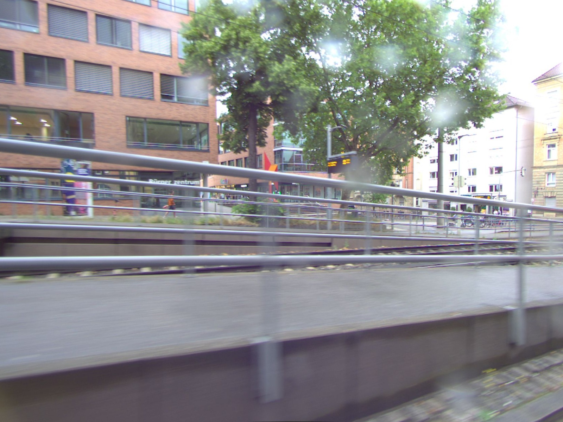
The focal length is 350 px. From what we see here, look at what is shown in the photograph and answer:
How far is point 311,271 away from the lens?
845cm

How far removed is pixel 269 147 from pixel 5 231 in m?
40.4

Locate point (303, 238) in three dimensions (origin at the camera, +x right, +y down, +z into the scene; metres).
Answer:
(0.80, 0.94, 12.41)

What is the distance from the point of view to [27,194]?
75.7 ft

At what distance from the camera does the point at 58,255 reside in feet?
29.8

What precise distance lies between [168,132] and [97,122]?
25.5 ft

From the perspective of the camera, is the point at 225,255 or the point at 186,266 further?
the point at 225,255

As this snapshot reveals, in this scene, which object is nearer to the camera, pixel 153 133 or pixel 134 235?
pixel 134 235

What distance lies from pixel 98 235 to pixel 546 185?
190 ft

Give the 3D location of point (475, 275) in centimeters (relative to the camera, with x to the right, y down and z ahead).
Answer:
(264, 84, 463)

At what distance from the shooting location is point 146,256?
10.0m

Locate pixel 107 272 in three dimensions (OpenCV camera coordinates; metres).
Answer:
(-3.57, 1.22, 7.24)

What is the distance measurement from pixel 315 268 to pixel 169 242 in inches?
178

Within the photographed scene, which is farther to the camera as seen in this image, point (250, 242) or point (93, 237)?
point (250, 242)

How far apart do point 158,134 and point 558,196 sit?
52.2 meters

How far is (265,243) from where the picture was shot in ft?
38.5

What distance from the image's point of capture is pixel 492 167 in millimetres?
59013

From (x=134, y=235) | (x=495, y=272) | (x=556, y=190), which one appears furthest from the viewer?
(x=556, y=190)

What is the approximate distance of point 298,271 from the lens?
8.32m

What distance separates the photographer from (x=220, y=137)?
2035cm

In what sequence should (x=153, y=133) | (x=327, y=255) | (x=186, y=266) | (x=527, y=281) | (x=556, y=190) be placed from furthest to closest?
(x=556, y=190) → (x=153, y=133) → (x=327, y=255) → (x=186, y=266) → (x=527, y=281)

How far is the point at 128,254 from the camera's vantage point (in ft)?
32.2

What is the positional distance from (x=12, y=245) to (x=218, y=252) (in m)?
5.05
